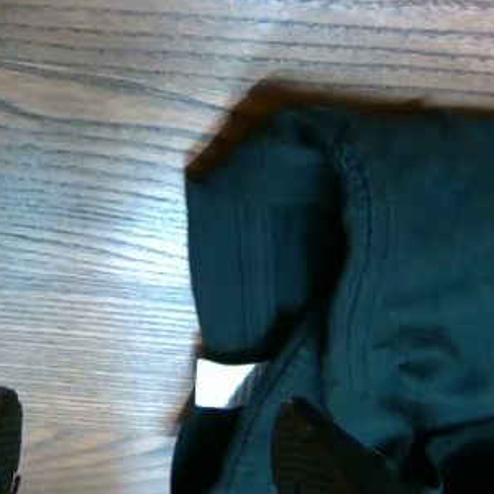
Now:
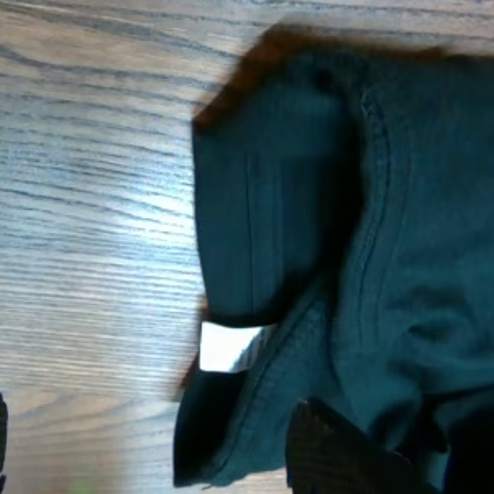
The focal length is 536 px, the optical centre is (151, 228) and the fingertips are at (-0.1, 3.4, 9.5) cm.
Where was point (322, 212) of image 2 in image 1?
[311, 254]
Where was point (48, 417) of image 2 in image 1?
[46, 453]
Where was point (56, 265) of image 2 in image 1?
[54, 304]
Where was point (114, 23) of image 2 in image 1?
[109, 80]
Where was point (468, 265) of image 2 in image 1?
[450, 306]
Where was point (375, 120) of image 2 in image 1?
[355, 174]
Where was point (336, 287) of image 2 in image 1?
[325, 327]
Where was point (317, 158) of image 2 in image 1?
[305, 204]
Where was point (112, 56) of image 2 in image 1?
[108, 110]
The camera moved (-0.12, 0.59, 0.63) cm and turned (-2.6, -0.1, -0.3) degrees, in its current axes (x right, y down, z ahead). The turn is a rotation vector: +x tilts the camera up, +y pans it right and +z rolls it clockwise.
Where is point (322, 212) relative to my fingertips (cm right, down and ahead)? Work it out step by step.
Match in image 1: (311, 254)
Lens distortion: small
With the camera's turn undone = (311, 254) rotated by (2.6, 0.1, 0.3) degrees = (312, 231)
Parallax in y = 231 - 212 = 19 px
Pixels from centre = 231 - 228 = 3 px
Depth = (focal length * move down - pixels from centre * move ahead) / parallax = (536 * 0.59 - 3 * 0.63) / 19 = (316.24 - 1.89) / 19 = 314.35 / 19 = 16.5 cm
Right of the camera = (x - centre x) * depth / focal length = (322 - 151) * 16.5 / 536 = 5.3 cm
Down from the camera = (y - centre y) * depth / focal length = (212 - 228) * 16.5 / 536 = -0.5 cm
From the fingertips = (right, down, depth) - fingertips = (5.3, -0.5, 16.5) - (-0.1, 3.4, 9.5) = (5.4, -3.9, 7.0) cm
Between the fingers? no
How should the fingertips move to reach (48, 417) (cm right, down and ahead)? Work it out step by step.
Match in image 1: (46, 453)
Lens distortion: small
With the camera's turn undone = (46, 453) rotated by (2.6, 0.1, 0.3) degrees = (48, 424)
Parallax in y = 424 - 417 = 7 px, too small to triangulate
Depth ≈ 24.5 cm
Right of the camera = (x - centre x) * depth / focal length = (48 - 151) * 24.5 / 536 = -4.7 cm
Down from the camera = (y - centre y) * depth / focal length = (417 - 228) * 24.5 / 536 = 8.6 cm
From the fingertips = (right, down, depth) - fingertips = (-4.7, 8.6, 24.5) - (-0.1, 3.4, 9.5) = (-4.6, 5.2, 15.0) cm
Between the fingers? no
